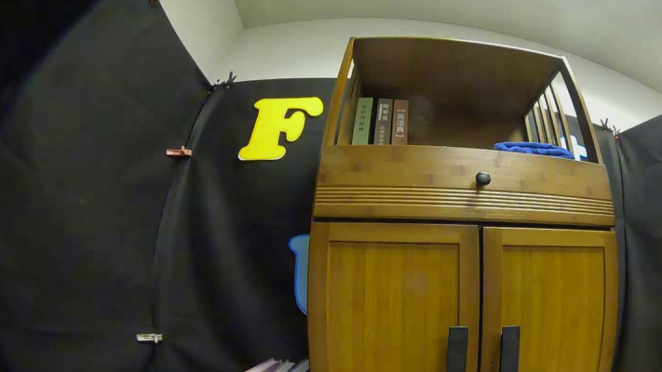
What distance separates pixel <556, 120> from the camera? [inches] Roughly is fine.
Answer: 26in
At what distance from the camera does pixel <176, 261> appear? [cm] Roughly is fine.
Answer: 91cm
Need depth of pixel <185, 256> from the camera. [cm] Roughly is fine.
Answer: 93cm
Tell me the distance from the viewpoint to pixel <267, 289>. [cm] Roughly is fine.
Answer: 90cm
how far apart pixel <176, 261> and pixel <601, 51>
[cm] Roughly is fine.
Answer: 297cm
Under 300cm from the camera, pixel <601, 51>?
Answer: Yes
